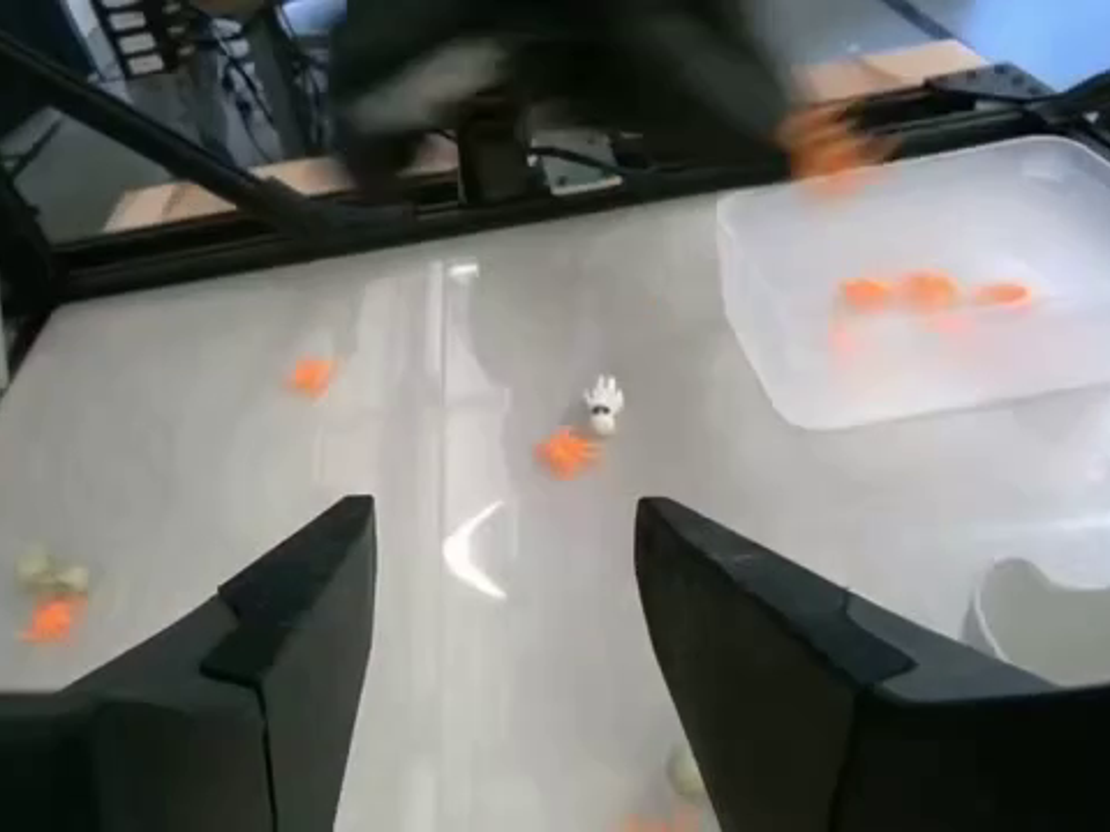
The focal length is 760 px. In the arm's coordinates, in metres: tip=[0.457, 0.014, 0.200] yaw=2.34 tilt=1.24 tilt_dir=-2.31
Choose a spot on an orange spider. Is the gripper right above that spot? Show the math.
Orange spider: pixel (563, 451)
Where the gripper would land: below the image
Gap right in the image: about 0.011 m
Gap up in the image: about 0.207 m
Image right, in the arm's axes = (cos(yaw), sin(yaw)) = (cos(2.34), sin(2.34)) = (-0.696, 0.718)
Image up, in the arm's axes = (-sin(yaw), cos(yaw)) = (-0.718, -0.696)
Move = gap right * image right + gap up * image up = 0.011 * (-0.696, 0.718) + 0.207 * (-0.718, -0.696) = (-0.156, -0.136) m
Goal = tip + move = (0.457, 0.014) + (-0.156, -0.136) = (0.301, -0.122) m
Distance to move = sqrt((-0.156)^2 + (-0.136)^2) = 0.207 m
Lined up (within 0.02 m)? 0.207 >= 0.02, so no
